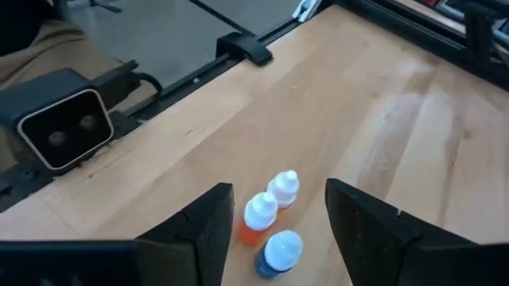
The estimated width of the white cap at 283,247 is 0.8 inches.
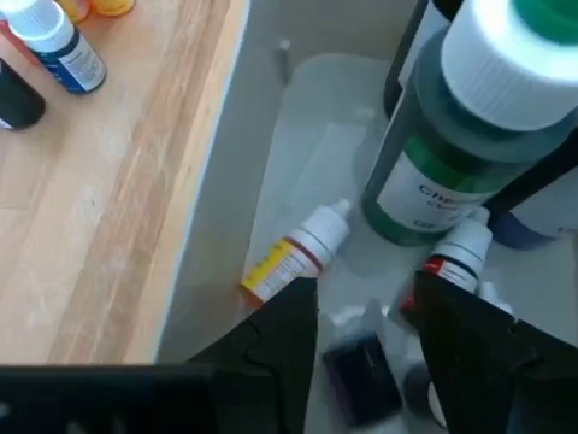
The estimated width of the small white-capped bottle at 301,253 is 0.6 inches.
